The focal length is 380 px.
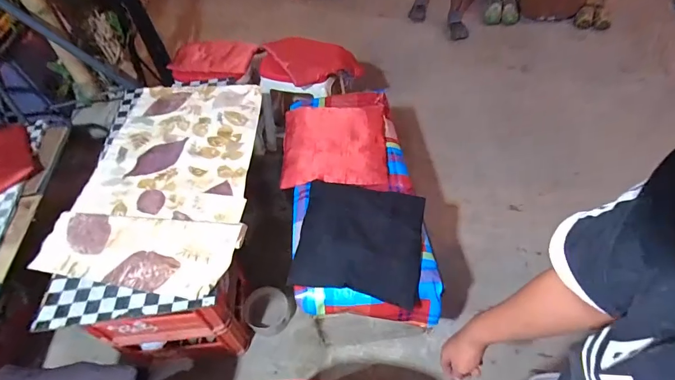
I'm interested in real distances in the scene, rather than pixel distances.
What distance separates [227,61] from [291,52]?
278 millimetres

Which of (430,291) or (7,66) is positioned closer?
(430,291)

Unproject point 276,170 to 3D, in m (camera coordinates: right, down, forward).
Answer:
(-0.288, -0.092, 1.815)

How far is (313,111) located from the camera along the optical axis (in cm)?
135.1

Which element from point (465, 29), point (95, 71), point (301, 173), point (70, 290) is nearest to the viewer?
point (70, 290)

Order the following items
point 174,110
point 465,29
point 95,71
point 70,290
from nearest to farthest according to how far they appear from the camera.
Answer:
point 70,290 → point 174,110 → point 95,71 → point 465,29

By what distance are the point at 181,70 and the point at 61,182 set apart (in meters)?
0.742

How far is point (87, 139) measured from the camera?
1.746 meters

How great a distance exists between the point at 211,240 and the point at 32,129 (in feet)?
3.133

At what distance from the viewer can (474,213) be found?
66.29 inches

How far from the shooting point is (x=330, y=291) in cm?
103.3

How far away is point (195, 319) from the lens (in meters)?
1.080

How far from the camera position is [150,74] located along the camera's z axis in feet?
5.818

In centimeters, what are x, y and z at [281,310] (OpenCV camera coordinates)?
(-20.1, 43.5, 138.0)

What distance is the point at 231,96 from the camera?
137.0 centimetres

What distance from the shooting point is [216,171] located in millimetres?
1182

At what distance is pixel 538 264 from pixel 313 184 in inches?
37.47

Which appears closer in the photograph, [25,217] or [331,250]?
[331,250]

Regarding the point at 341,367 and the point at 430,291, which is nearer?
the point at 430,291

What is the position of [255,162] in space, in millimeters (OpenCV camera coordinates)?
(-376, -128, 1767)

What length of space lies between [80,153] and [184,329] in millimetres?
1114

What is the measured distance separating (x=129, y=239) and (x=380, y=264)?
26.59 inches

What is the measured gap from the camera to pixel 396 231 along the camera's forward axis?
111.1 cm
